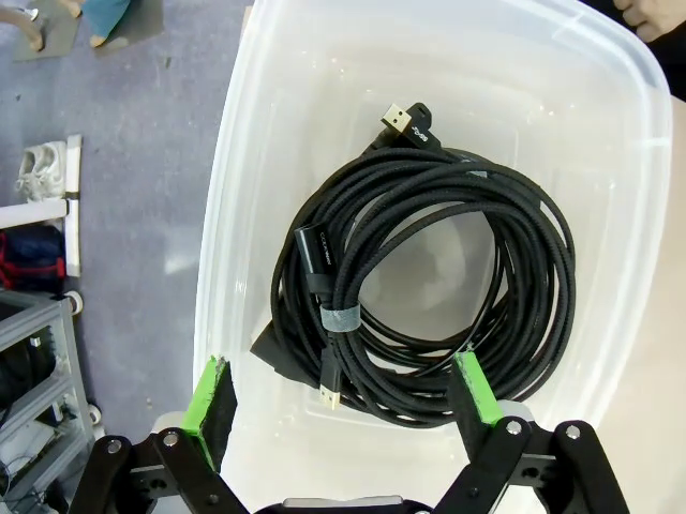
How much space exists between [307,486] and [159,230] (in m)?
1.063

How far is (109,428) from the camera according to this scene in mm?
1342

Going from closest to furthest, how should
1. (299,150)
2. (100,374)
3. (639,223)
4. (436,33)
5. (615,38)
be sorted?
(615,38)
(639,223)
(436,33)
(299,150)
(100,374)

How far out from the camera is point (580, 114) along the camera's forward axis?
205 millimetres

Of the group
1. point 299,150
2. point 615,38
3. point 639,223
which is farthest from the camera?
point 299,150

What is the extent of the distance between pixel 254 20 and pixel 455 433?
1.065 feet

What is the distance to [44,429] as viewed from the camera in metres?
1.137

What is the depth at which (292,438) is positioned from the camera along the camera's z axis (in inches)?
12.08

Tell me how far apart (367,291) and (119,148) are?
1.216 m

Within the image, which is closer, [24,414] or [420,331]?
[420,331]

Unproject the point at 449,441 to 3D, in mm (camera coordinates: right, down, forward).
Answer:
(93, 154, 303)

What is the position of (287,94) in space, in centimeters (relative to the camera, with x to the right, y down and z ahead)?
(-3.5, -10.8, 23.2)

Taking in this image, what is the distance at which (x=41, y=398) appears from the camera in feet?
3.121

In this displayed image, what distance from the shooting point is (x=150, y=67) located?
1.066m

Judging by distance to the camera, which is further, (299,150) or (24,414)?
(24,414)

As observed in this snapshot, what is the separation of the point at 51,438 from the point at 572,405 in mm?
1726

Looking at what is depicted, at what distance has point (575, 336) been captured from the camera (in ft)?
0.687

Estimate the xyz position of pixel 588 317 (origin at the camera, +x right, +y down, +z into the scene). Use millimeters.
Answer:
(149, 33, 200)

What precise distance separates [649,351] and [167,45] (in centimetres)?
141.8

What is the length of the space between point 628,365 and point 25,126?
1.862 meters

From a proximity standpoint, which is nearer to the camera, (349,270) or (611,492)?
(611,492)

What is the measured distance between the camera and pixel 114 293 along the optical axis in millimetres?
1216

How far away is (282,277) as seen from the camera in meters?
0.219
